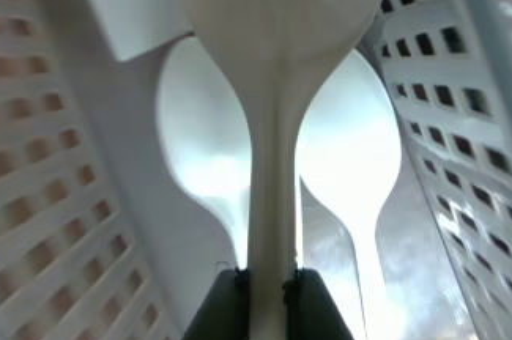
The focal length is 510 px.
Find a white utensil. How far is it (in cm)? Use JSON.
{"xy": [199, 109], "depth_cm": 18.1}
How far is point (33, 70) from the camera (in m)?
0.170
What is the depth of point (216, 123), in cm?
18.1
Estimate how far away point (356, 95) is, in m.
0.181
